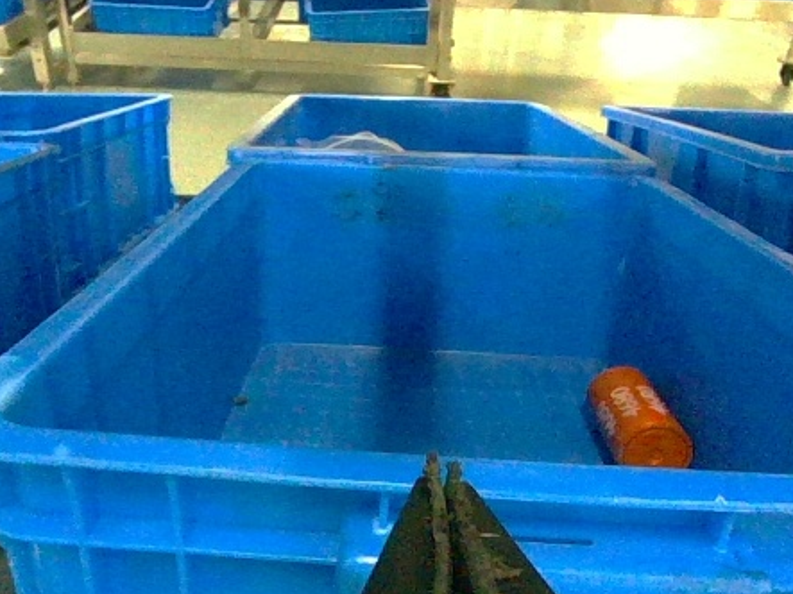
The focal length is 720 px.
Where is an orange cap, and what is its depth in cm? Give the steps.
Location: (639, 415)
Endpoints: (608, 446), (666, 404)
Apparent size = √((666 - 608)² + (446 - 404)²) = 72 px
True size ≈ 4.3 cm
Distance from the camera = focal length · true size / apparent size = 720 · 4.3 / 72 = 43.0 cm
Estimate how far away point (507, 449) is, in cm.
47.8
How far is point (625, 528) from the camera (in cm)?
17.4
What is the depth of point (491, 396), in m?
0.538
